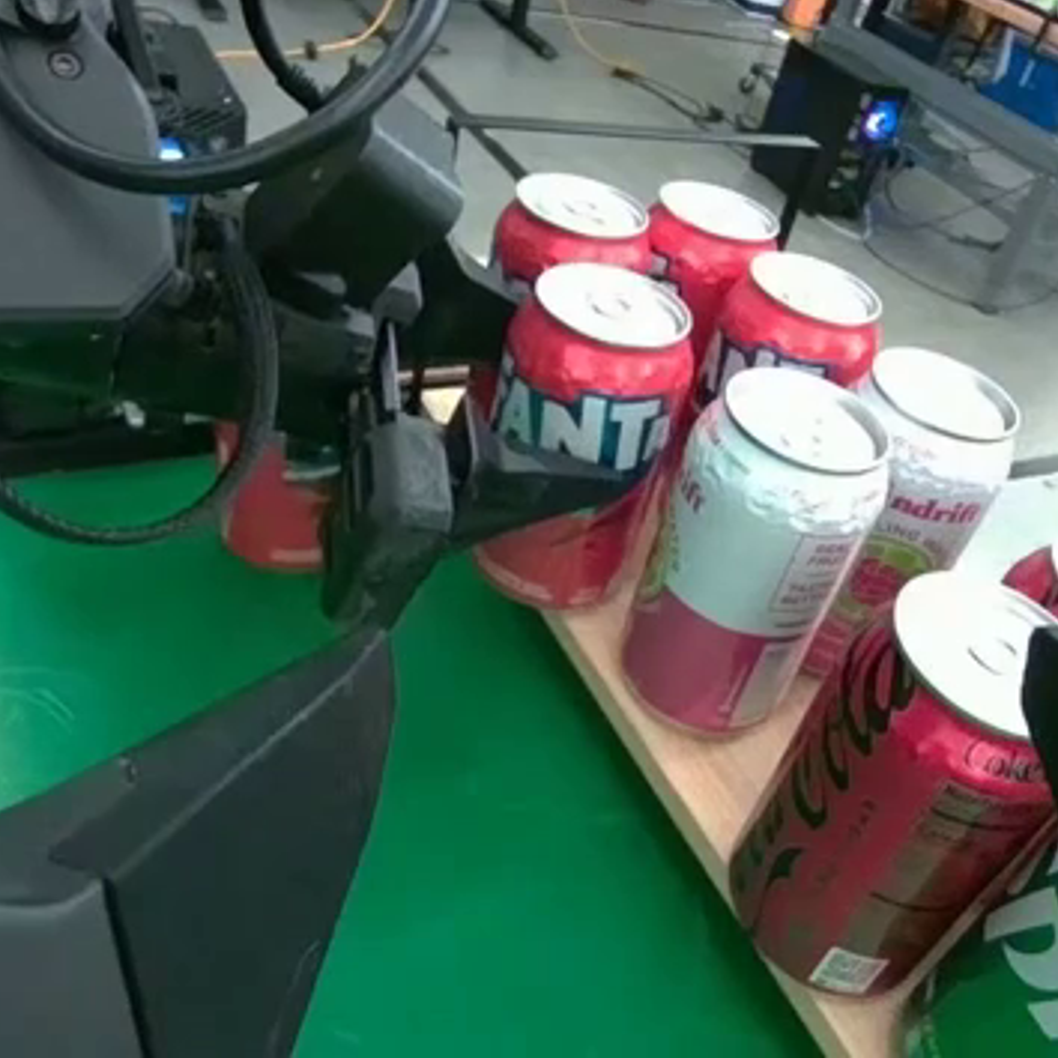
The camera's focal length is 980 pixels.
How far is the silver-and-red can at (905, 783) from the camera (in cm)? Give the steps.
Actual size ≈ 6.2 cm
Edges: (813, 701), (1003, 870)
Size in the image = √((1003 - 813)² + (870 - 701)²) = 254 px
Depth = focal length × actual size / size in the image = 980 × 6.2 / 254 = 23.9 cm
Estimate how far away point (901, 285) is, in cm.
309.5
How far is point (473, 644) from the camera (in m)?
0.42
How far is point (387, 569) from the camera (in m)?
0.25
